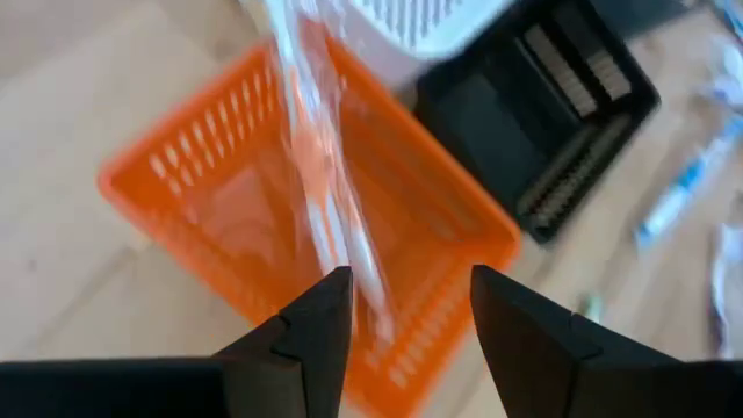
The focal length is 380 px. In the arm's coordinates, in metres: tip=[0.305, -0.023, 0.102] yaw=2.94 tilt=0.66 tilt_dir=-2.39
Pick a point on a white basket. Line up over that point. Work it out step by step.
White basket: pixel (380, 29)
Where the gripper would land: (313, 279)
Offset right in the image ~ 0.001 m
Offset up in the image ~ 0.095 m
Image right, in the arm's axes = (cos(yaw), sin(yaw)) = (cos(2.94), sin(2.94)) = (-0.980, 0.200)
Image up, in the arm's axes = (-sin(yaw), cos(yaw)) = (-0.200, -0.980)
Move = offset right * image right + offset up * image up = 0.001 * (-0.980, 0.200) + 0.095 * (-0.200, -0.980) = (-0.020, -0.093) m
New position = tip + move = (0.305, -0.023) + (-0.020, -0.093) = (0.285, -0.116) m
Distance to move = sqrt((-0.020)**2 + (-0.093)**2) = 0.095 m
Lined up already (within 0.02 m)? 0.095 >= 0.02, so no
